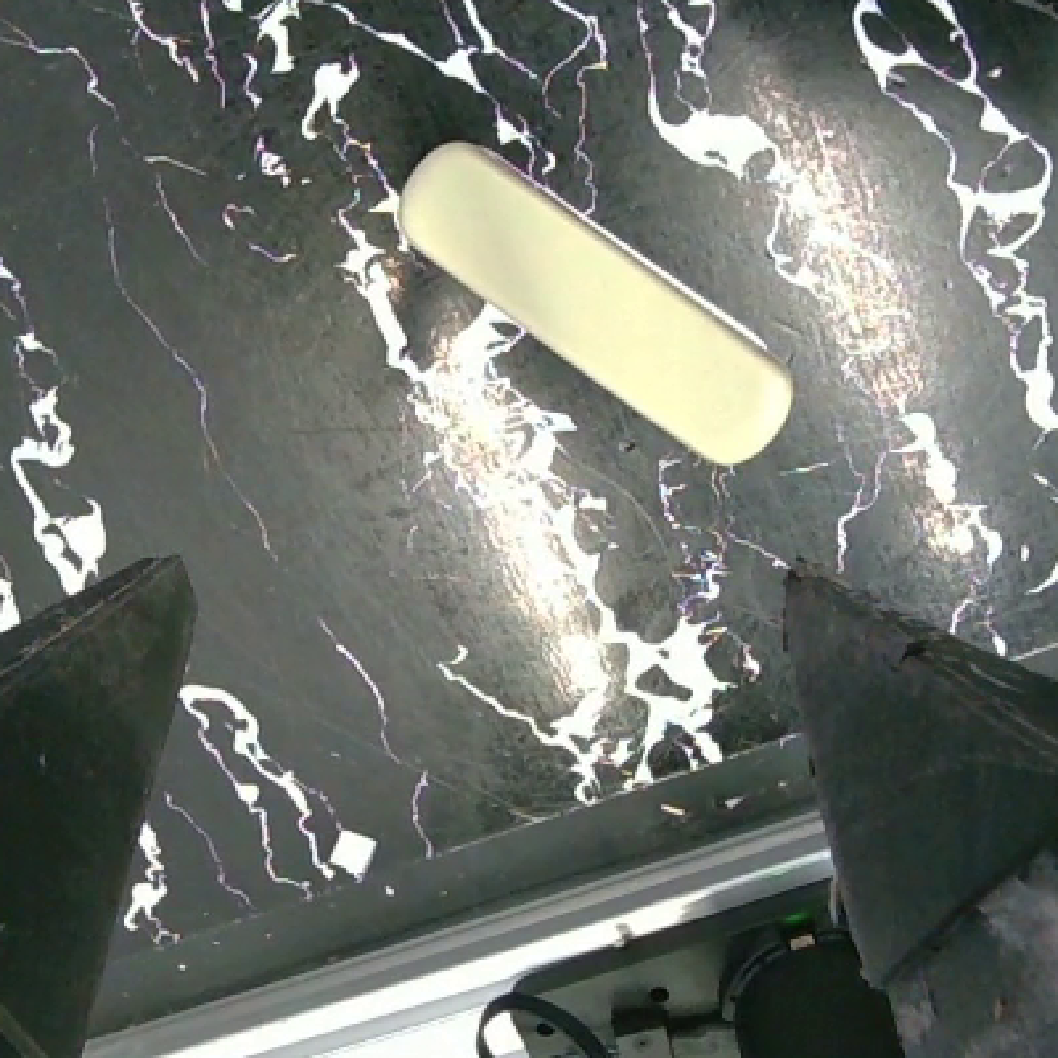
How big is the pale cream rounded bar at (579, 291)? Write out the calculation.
Real size ~ 10.3 cm
Endpoints: (414, 175), (778, 430)
Apparent size = sqrt((778 - 414)**2 + (430 - 175)**2) = 444 px
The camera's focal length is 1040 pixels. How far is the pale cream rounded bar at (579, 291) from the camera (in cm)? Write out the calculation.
Distance from the camera = focal length * real size / apparent size = 1040 * 10.3 / 444 = 24.1 cm
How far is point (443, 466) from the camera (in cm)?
30.0
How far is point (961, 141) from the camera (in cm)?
26.8
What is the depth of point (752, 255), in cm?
27.9
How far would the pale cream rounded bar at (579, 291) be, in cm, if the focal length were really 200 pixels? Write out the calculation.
Distance from the camera = focal length * real size / apparent size = 200 * 10.3 / 444 = 4.6 cm
